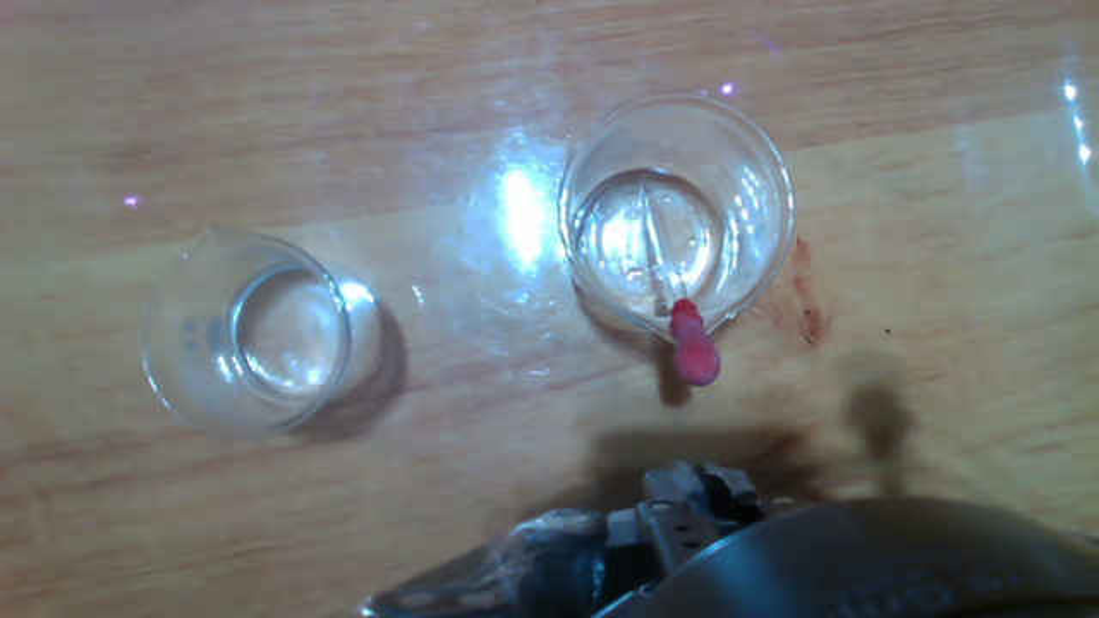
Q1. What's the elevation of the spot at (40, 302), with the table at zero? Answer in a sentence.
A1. Measured up from the table, the spot at (40, 302) is at 0.0 inches.

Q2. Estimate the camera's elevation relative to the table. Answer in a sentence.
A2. The lens's height over the table is 14.3 inches.

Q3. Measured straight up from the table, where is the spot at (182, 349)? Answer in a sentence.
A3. Relative to the table, the height of the spot at (182, 349) is 0.8 inches.

